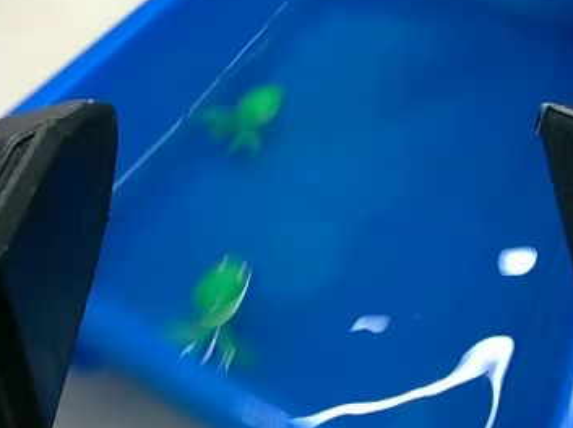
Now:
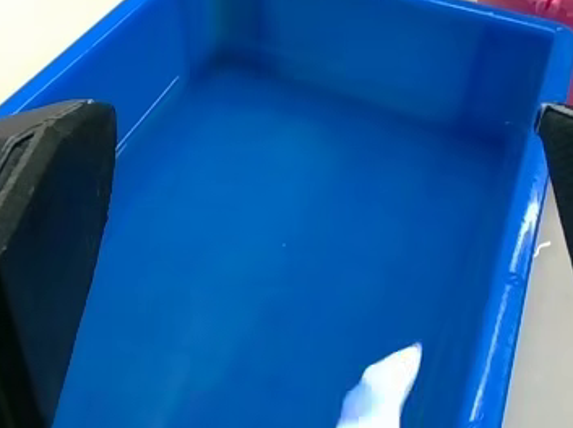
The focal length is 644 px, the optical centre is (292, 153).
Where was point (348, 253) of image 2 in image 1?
[476, 140]
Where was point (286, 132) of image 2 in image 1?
[416, 32]
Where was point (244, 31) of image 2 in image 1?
out of view
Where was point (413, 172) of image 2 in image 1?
[541, 74]
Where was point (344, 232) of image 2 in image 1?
[473, 122]
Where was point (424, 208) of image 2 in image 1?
hidden
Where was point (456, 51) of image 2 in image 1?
out of view
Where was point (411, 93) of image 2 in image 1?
out of view
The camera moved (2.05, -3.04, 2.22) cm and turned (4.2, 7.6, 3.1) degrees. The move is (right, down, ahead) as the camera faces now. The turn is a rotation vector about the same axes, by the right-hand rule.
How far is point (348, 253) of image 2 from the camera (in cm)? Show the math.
Same point in image 1: (476, 140)
Lens distortion: small
Without the rotation = (476, 140) rotated by (-4.2, -7.6, -3.1) degrees = (387, 180)
Shift in y = 180 - 253 = -73 px
Pixels from centre = 180 - 153 = 27 px
Depth = (focal length * move down - pixels from centre * move ahead) / shift = (644 * (-3.04) - 27 * 2.22) / (-73) = (-1957.76 - 59.94) / (-73) = -2017.7 / (-73) = 27.6 cm
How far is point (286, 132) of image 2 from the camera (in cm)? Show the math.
Same point in image 1: (416, 32)
Lens distortion: small
Without the rotation = (416, 32) rotated by (-4.2, -7.6, -3.1) degrees = (323, 78)
Shift in y = 78 - 132 = -54 px
Pixels from centre = 78 - 153 = -75 px
Depth = (focal length * move down - pixels from centre * move ahead) / shift = (644 * (-3.04) - (-75) * 2.22) / (-54) = (-1957.76 - (-166.5)) / (-54) = -1791.26 / (-54) = 33.2 cm
